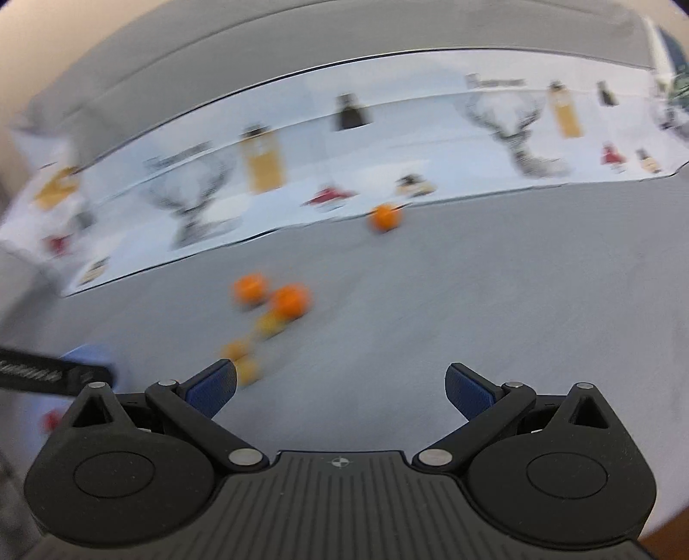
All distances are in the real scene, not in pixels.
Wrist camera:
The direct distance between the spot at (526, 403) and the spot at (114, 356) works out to 44cm.
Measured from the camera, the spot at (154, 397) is 8cm away.
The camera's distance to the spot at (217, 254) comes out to 45cm.
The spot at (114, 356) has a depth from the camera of 34cm.
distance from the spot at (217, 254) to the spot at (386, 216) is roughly 25cm
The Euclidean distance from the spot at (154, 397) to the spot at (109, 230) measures 66cm.
